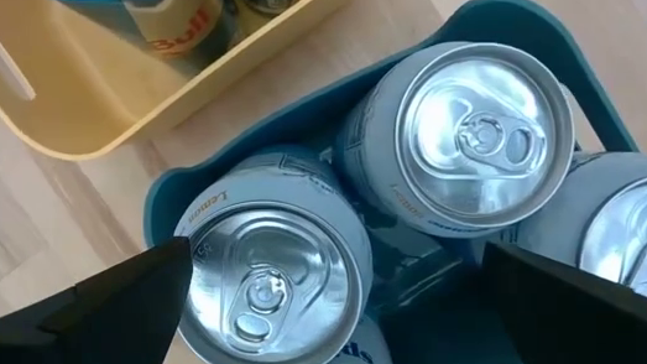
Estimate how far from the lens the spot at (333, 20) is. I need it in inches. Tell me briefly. Roughly 9.4 inches.
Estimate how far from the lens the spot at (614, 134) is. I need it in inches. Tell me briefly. Roughly 6.4 inches.
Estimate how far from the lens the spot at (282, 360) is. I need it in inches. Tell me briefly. Roughly 4.2 inches.
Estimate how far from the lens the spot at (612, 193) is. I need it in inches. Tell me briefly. Roughly 4.9 inches.
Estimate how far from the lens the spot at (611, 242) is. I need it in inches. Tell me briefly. Roughly 5.0 inches.
